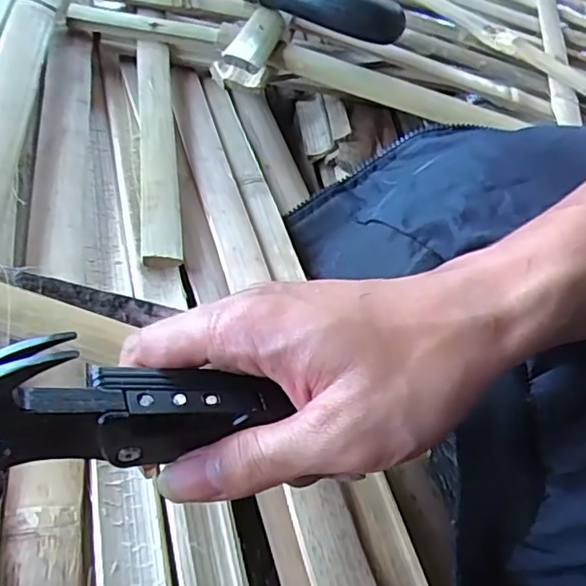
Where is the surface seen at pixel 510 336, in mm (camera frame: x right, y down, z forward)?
(73, 15, 206)

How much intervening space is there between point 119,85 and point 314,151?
0.526 feet

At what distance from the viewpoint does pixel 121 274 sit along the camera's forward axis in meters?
0.340

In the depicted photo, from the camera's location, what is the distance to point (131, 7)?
0.484m

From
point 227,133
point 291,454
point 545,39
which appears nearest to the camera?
point 291,454

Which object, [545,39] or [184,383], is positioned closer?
[184,383]

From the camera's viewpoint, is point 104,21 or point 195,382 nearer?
point 195,382

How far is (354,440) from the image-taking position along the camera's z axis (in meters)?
0.187

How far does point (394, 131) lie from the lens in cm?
54.0

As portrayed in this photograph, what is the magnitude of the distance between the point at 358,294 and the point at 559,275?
70 mm

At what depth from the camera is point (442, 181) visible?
345 mm

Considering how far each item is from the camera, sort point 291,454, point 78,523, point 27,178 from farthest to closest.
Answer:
point 27,178, point 78,523, point 291,454

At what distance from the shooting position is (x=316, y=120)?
1.741 feet

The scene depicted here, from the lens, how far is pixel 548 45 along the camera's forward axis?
577mm

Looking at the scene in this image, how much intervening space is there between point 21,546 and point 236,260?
0.195 m

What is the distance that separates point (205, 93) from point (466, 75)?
220mm

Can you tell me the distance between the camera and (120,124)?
1.419 ft

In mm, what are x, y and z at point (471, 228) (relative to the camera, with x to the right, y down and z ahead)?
(91, -33, 315)

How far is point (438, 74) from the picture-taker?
1.693 feet

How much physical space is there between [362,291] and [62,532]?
0.144m

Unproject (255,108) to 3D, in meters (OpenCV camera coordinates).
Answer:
(-0.029, -0.142, 0.477)

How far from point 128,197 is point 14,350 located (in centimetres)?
23.5

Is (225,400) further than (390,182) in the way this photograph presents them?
No
